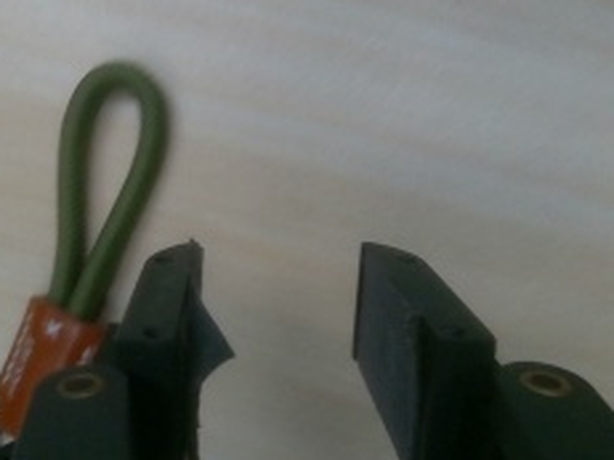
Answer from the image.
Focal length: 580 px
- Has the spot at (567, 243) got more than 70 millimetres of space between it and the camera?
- yes
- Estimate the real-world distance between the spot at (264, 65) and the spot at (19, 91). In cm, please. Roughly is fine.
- approx. 7 centimetres
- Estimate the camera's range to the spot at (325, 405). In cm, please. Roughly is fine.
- approx. 15 centimetres
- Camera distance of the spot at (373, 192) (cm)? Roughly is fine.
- approx. 15 centimetres
